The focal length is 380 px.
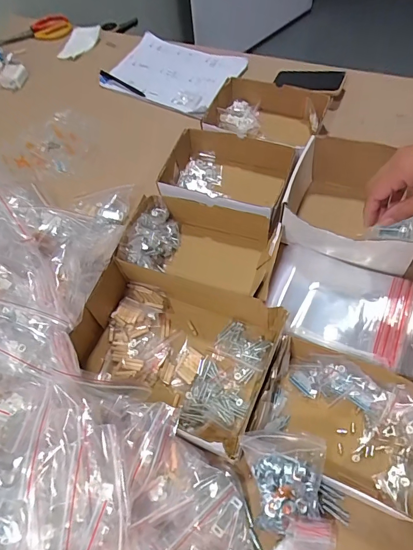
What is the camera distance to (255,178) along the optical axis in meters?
0.737

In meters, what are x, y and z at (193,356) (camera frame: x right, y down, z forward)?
(-0.020, 0.121, 0.562)

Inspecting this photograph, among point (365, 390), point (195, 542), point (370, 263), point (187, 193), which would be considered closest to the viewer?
point (195, 542)

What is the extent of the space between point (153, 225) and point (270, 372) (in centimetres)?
32.0

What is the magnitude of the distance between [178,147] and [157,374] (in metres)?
0.418

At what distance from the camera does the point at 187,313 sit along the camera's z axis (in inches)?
23.85

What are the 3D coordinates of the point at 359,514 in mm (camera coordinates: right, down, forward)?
(187, 293, 448)

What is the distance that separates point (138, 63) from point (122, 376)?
0.734 m

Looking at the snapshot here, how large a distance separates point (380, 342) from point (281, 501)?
0.272m

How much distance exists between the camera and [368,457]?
47.7 cm

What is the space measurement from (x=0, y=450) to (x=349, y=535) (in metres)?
0.407

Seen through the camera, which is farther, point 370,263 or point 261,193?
point 261,193

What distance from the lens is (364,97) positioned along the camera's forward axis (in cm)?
80.5

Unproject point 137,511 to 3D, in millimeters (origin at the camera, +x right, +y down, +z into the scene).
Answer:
(-78, 269, 424)

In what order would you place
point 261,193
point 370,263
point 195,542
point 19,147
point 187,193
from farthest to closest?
point 19,147 → point 261,193 → point 187,193 → point 370,263 → point 195,542

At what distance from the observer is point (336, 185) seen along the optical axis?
70.6cm

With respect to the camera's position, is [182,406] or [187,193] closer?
[182,406]

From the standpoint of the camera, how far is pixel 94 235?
0.639 meters

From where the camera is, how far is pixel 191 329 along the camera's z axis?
0.588 m

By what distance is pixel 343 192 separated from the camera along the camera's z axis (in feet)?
2.309

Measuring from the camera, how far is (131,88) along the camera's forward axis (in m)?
0.867

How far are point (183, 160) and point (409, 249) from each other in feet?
1.420

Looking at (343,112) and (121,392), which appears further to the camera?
(343,112)
